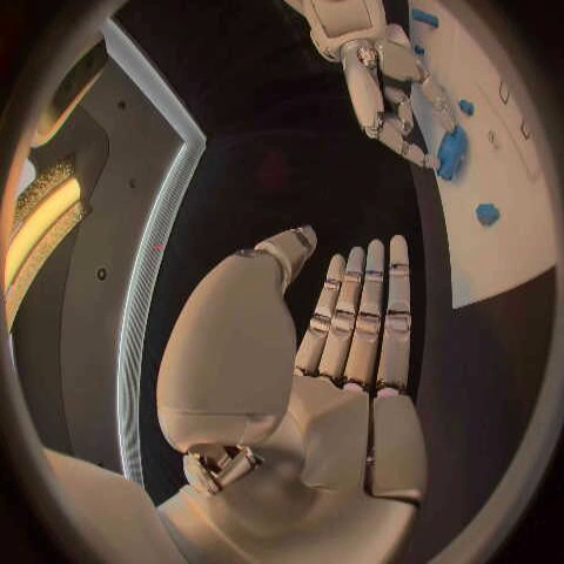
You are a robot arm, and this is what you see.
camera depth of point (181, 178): 49.8 inches
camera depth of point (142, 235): 41.1 inches
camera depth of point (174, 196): 48.4 inches
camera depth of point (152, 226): 43.2 inches
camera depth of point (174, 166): 47.3 inches
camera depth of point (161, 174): 43.5 inches
